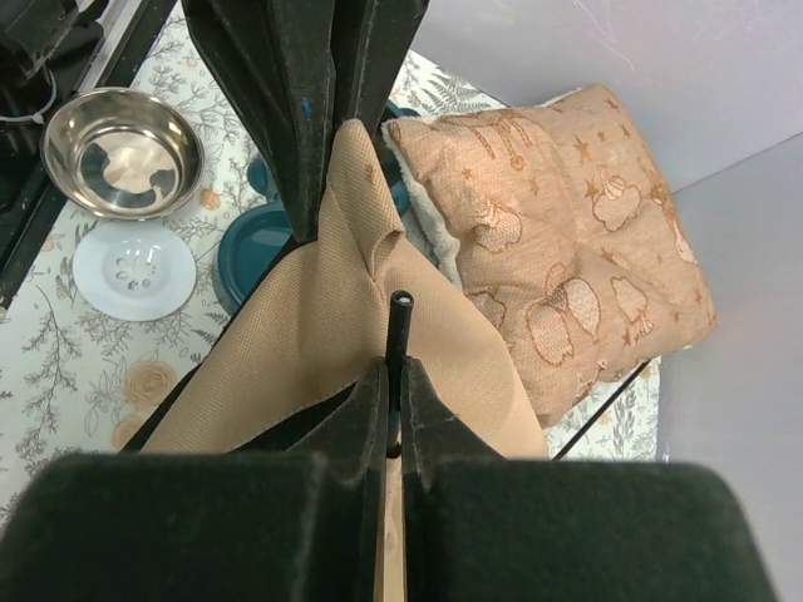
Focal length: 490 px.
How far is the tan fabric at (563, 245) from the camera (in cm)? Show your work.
Actual size ~ 30.7 cm
Edges: (494, 110), (628, 370)
Size in pixels = sqrt((628 - 494)**2 + (370 - 110)**2) = 292 px
Depth = focal length * actual size / size in pixels = 490 * 30.7 / 292 = 51.5 cm
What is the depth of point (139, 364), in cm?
39.8
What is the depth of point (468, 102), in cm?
62.5
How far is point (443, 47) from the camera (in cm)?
62.4
